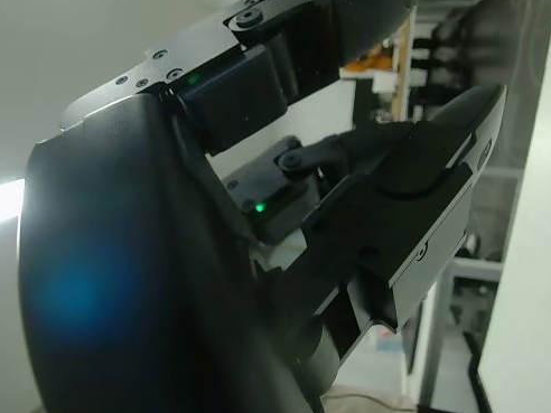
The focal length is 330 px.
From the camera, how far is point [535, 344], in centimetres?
48.1 cm
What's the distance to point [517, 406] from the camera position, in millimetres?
521 mm
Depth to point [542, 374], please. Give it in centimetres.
45.8 cm
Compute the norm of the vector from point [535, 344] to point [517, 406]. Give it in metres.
0.118 m
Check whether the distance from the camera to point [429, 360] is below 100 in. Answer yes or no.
yes
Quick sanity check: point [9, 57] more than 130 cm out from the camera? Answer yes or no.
yes
